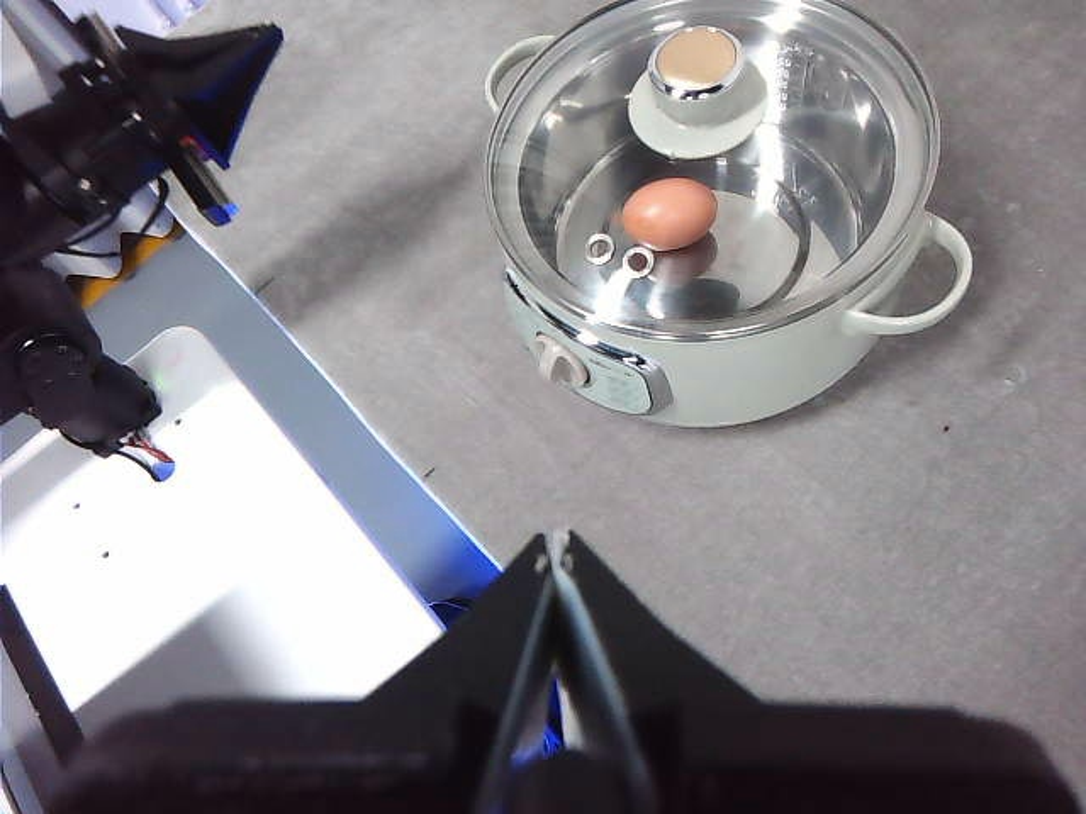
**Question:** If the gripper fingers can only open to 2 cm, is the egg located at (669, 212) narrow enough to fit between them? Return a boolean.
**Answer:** false

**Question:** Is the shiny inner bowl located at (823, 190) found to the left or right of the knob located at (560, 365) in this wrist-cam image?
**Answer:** right

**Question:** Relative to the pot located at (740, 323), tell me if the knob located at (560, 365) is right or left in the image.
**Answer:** left

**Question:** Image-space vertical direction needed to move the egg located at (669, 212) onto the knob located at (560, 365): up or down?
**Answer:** down

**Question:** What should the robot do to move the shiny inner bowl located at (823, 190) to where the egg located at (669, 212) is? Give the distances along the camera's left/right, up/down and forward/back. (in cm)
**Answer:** 10.6 cm to the left, then 2.8 cm down, then 5.7 cm back

